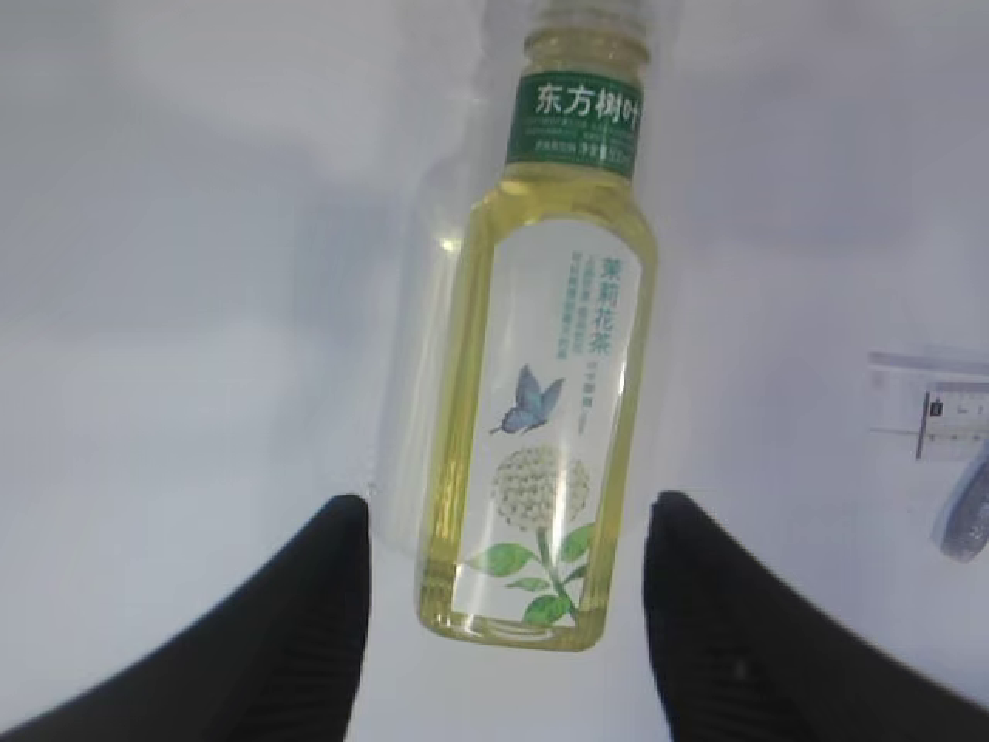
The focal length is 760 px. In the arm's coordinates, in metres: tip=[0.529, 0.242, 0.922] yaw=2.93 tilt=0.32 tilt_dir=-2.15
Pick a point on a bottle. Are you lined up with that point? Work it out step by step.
Bottle: at (541, 342)
Spot straight below the gripper: (462, 430)
Gap right in the picture ≈ 0.022 m
Gap up in the picture ≈ 0.026 m
Picture right, in the arm's axes = (cos(yaw), sin(yaw)) = (cos(2.93), sin(2.93)) = (-0.978, 0.210)
Picture up, in the arm's axes = (-sin(yaw), cos(yaw)) = (-0.210, -0.978)
Move = gap right × picture right + gap up × picture up = 0.022 × (-0.978, 0.210) + 0.026 × (-0.210, -0.978) = (-0.027, -0.021) m
Target = tip + move = (0.529, 0.242) + (-0.027, -0.021) = (0.502, 0.221) m
Length of the move = √((-0.027)² + (-0.021)²) = 0.034 m
Lined up (within 0.02 m)? 0.034 ≥ 0.02, so no
